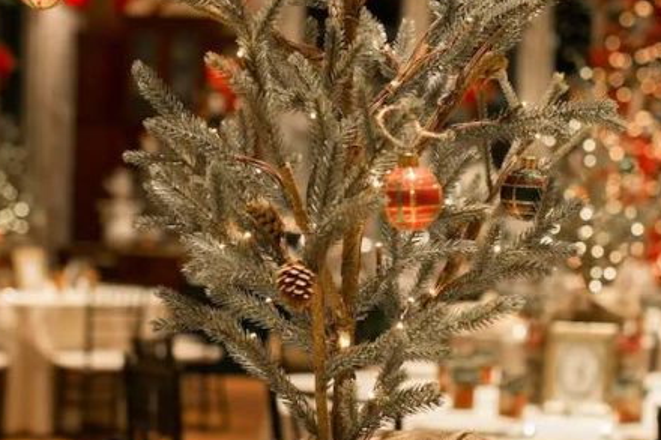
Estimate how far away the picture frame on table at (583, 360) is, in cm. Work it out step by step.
Opposite edges: (579, 321), (579, 411)
Physical span ≈ 25.2 cm
Span in the image = 411 - 321 = 90 px
Focal length ≈ 1440 px
Depth = focal length × physical span / span in the image = 1440 × 25.2 / 90 = 403.2 cm
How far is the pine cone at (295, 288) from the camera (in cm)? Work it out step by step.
Opposite edges: (296, 261), (296, 309)
Physical span ≈ 3.8 cm
Span in the image = 309 - 261 = 48 px
Depth = focal length × physical span / span in the image = 1440 × 3.8 / 48 = 114.0 cm
